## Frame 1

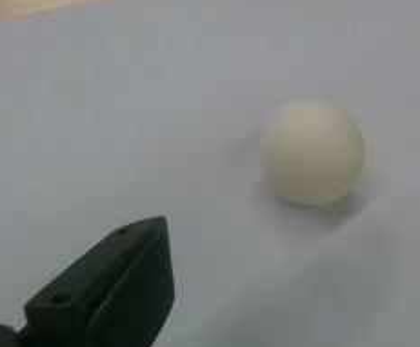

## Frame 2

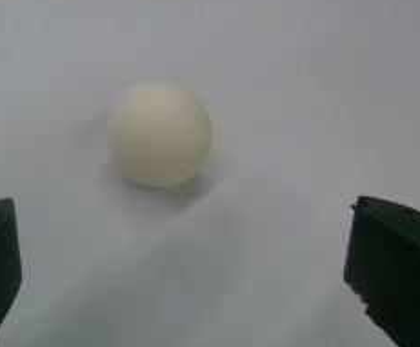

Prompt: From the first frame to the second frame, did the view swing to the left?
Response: no

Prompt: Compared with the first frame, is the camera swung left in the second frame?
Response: no

